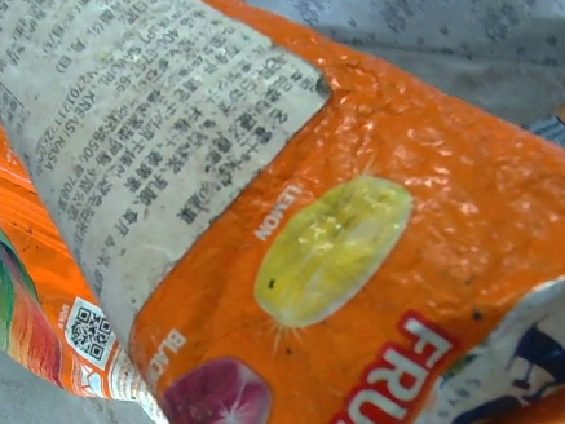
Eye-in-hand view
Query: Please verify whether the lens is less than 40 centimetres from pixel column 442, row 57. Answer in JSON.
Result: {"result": false}
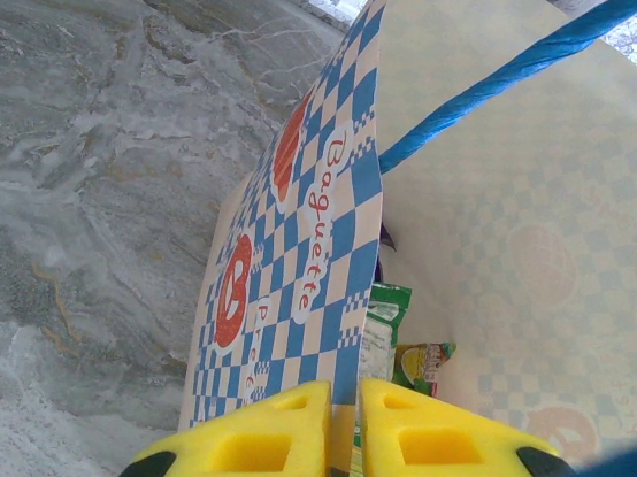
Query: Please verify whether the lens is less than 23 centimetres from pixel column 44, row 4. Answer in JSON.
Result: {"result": false}
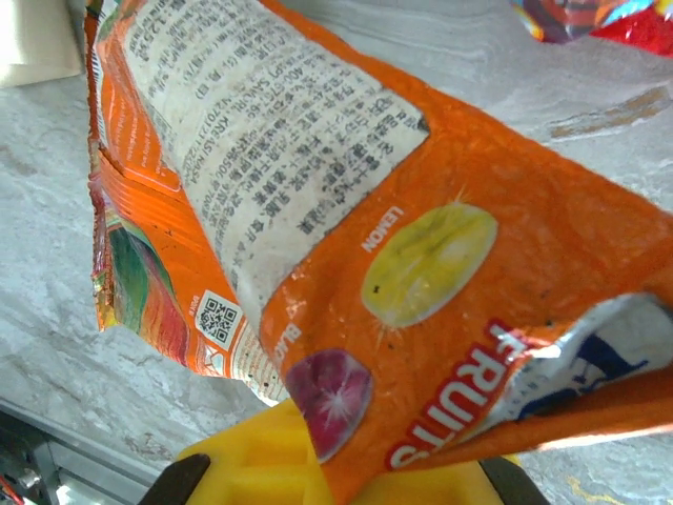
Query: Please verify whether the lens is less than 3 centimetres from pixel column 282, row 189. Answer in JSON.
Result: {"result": false}
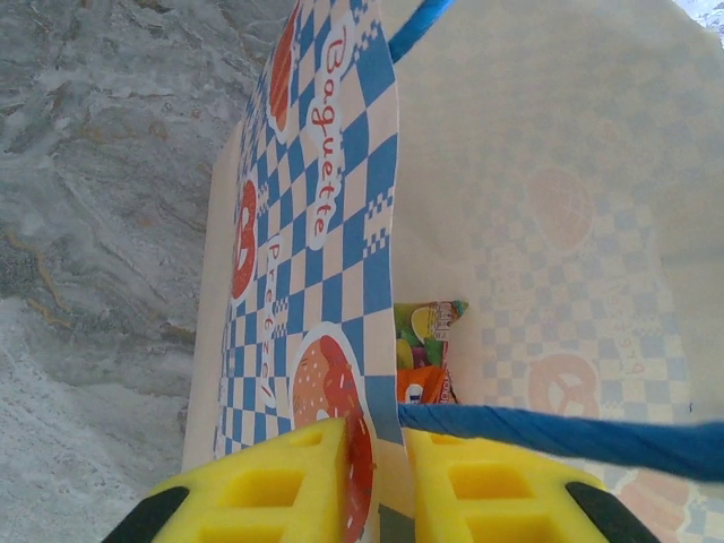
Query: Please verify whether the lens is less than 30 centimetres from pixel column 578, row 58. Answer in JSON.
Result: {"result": true}
